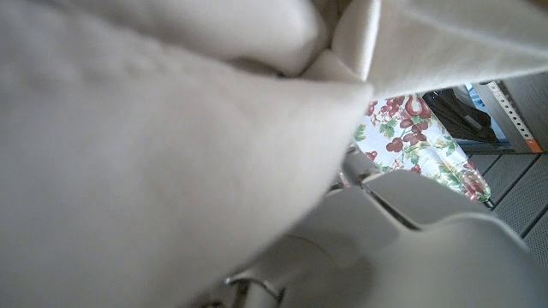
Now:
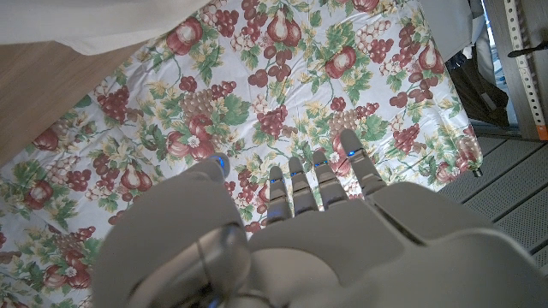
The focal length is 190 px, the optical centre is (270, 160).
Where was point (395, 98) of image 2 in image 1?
[391, 144]
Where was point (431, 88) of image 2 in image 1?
[423, 132]
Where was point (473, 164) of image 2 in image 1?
[482, 196]
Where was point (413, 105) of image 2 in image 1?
[410, 148]
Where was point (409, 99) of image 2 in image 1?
[404, 143]
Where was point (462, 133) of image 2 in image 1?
[463, 167]
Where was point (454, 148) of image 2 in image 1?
[459, 183]
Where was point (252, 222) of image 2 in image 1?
hidden
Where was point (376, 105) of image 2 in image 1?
[374, 153]
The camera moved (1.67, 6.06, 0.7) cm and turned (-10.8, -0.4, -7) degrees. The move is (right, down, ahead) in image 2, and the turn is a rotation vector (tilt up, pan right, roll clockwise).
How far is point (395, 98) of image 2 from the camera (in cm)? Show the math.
In image 1: (391, 144)
Lens distortion: small, but non-square pixels can throw off triangulation
Depth by eye ≈ 57.3 cm
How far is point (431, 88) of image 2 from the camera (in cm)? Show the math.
In image 1: (423, 132)
Lens distortion: small, but non-square pixels can throw off triangulation
Depth by eye ≈ 55.6 cm
